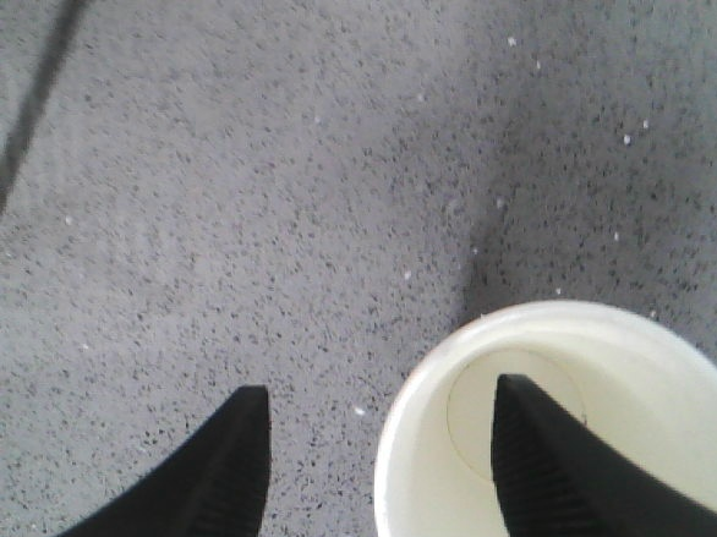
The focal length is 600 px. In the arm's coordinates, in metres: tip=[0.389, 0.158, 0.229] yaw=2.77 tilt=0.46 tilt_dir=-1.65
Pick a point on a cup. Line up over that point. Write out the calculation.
Cup: at (620, 372)
Where the gripper would land: (399, 389)
Error right in the image ≈ 0.064 m
Error up in the image ≈ 0.003 m
Image right, in the arm's axes = (cos(yaw), sin(yaw)) = (cos(2.77), sin(2.77)) = (-0.932, 0.363)
Image up, in the arm's axes = (-sin(yaw), cos(yaw)) = (-0.363, -0.932)
Move = error right * image right + error up * image up = 0.064 * (-0.932, 0.363) + 0.003 * (-0.363, -0.932) = (-0.061, 0.020) m
Goal = tip + move = (0.389, 0.158) + (-0.061, 0.020) = (0.328, 0.178) m
Length of the move = sqrt((-0.061)^2 + 0.020^2) = 0.064 m
Lined up to begin with (within 0.02 m)? 0.064 >= 0.02, so no
